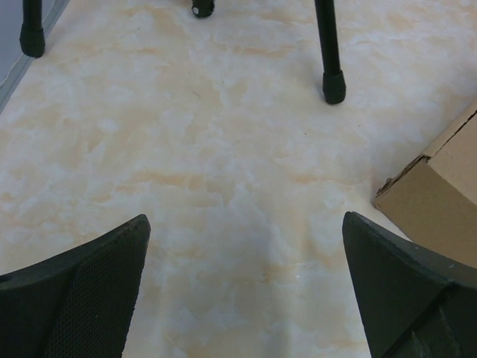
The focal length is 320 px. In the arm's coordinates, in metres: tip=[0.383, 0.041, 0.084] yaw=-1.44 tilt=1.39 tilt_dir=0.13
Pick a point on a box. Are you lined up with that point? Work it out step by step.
Box: at (469, 201)
Where the gripper would land if lowered vertically: (244, 261)
Error right in the picture ≈ 0.117 m
Error up in the picture ≈ 0.017 m
Picture right, in the arm's axes = (cos(yaw), sin(yaw)) = (cos(-1.44), sin(-1.44)) = (0.130, -0.991)
Picture up, in the arm's axes = (-sin(yaw), cos(yaw)) = (0.991, 0.130)
Move = error right * picture right + error up * picture up = 0.117 * (0.130, -0.991) + 0.017 * (0.991, 0.130) = (0.032, -0.114) m
Target = tip + move = (0.383, 0.041) + (0.032, -0.114) = (0.415, -0.073) m
Distance to move = sqrt(0.032^2 + (-0.114)^2) = 0.118 m
Lined up (within 0.02 m)? 0.118 >= 0.02, so no
